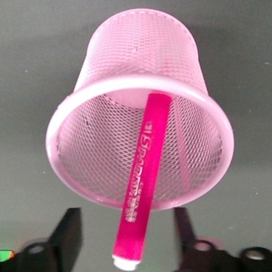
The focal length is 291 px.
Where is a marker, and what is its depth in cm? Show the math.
Position in the image: (145, 168)
Opposite edges: (129, 179), (156, 184)
Size in pixels = √((156 − 129)² + (184 − 179)²) = 27 px
True size ≈ 1.3 cm
Distance from the camera = focal length × true size ÷ size in pixels = 291 × 1.3 ÷ 27 = 14.0 cm
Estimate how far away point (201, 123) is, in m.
0.175
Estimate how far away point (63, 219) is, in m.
0.144
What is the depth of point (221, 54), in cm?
21.2
